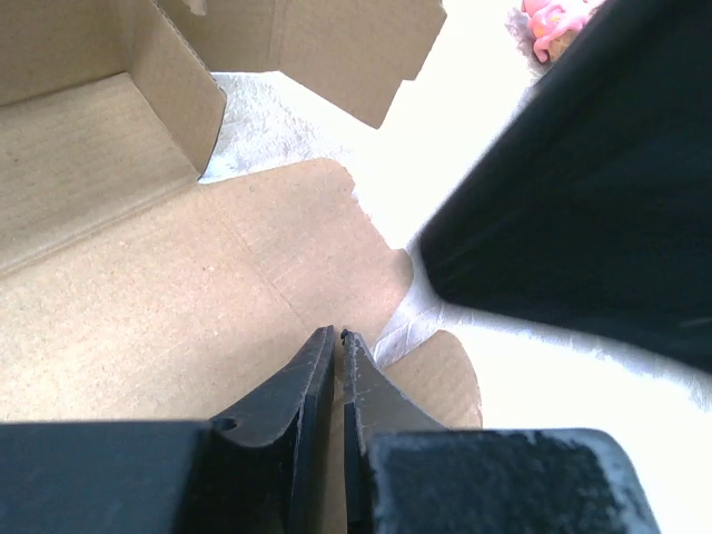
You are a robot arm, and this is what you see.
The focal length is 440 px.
- Distance of the point at (49, 189) relative to the point at (456, 30)? Measure in millimetres. Roughly is fine. Leave out the unit.
= 206
- what is the distance from camera to the point at (41, 317) minus the distance to the point at (374, 408)
Measure in millimetres. Roughly is fine. Leave out the unit.
= 42
- Of the point at (456, 30) and the point at (49, 189), which has the smaller depth?
= point at (49, 189)
- hey which is further back, the point at (50, 198) or the point at (364, 176)
= point at (364, 176)
- Distance of the point at (37, 374) from the lens? Measure in millimetres. Roughly is fine. Leave out the unit.
= 121
- how far away is the point at (37, 374) from the point at (50, 198)
Measure in millimetres. Roughly is fine. Leave out the unit.
= 55
- Can you measure the point at (364, 176) to the point at (374, 408)? Measure in millimetres. Roughly is fine. Leave out the unit.
= 119
